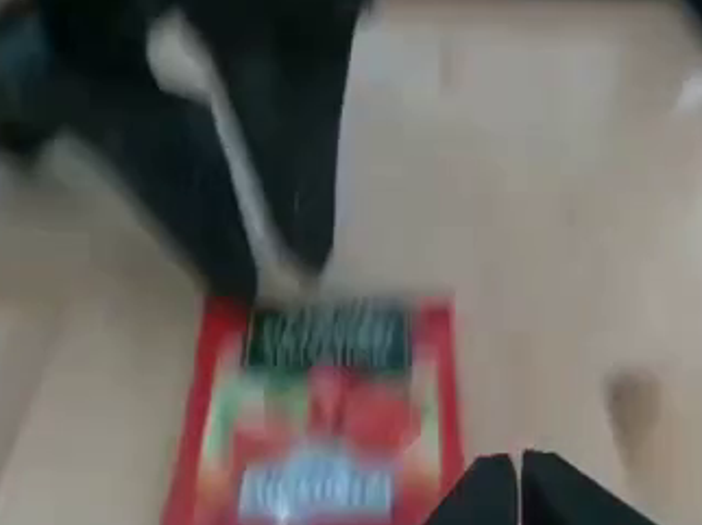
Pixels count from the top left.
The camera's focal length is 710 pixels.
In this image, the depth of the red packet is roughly 16.0 centimetres.
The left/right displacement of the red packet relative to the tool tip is 3.9 centimetres to the left.
